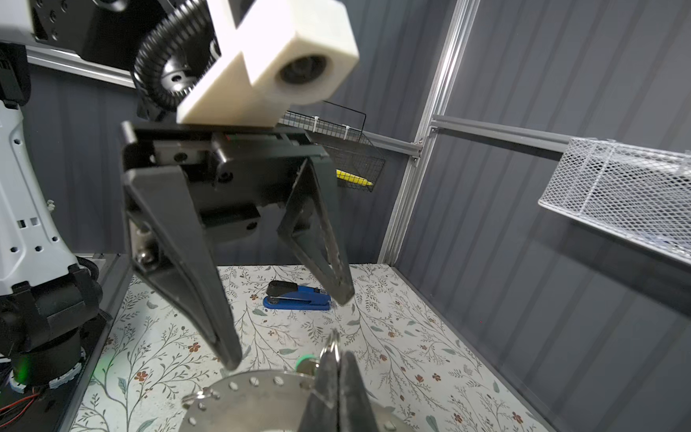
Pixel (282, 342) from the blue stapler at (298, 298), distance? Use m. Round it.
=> ~0.10 m
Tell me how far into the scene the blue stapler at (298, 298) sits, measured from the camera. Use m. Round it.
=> ~0.60 m
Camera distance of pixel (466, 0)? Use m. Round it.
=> ~0.73 m
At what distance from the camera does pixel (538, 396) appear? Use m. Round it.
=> ~0.54 m
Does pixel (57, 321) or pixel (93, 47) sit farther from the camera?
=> Pixel (57, 321)
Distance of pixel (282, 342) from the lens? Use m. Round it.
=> ~0.51 m
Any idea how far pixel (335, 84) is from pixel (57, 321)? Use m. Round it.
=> ~0.42 m
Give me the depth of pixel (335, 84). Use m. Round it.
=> ~0.11 m
